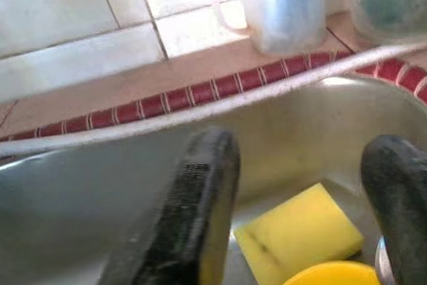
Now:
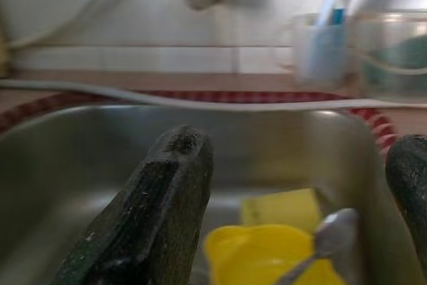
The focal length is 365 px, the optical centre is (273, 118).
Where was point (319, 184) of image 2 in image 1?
[328, 173]
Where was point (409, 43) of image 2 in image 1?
out of view
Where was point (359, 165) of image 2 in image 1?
hidden
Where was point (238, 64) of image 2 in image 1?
[166, 45]
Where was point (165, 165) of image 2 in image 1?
on the gripper
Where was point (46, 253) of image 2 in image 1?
out of view
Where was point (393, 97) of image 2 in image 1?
[418, 36]
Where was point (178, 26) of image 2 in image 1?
[51, 11]
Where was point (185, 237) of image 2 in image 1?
on the gripper
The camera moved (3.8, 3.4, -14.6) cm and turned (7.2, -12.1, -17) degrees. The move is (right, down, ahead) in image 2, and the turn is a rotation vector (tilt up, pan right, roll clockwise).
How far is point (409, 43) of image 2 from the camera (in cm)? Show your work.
Same point in image 1: out of view, so can't triangulate
Depth ≈ 35.1 cm
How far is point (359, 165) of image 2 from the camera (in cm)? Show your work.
Same point in image 1: hidden, so can't triangulate
Depth ≈ 38.0 cm
